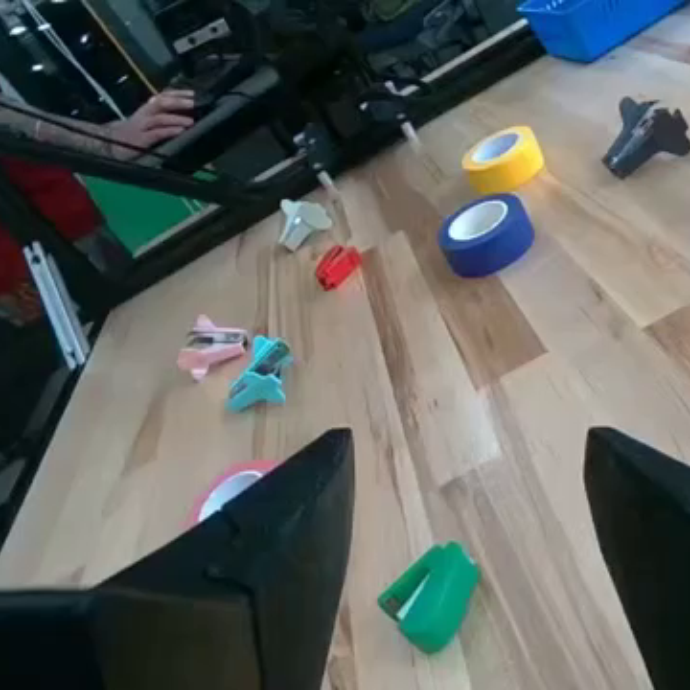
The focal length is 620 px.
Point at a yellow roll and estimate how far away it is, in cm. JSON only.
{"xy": [505, 161], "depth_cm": 47.1}
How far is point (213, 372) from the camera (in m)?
0.493
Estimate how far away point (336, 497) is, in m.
0.089
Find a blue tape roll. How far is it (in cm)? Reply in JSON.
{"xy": [487, 236], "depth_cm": 39.5}
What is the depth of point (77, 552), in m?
0.397
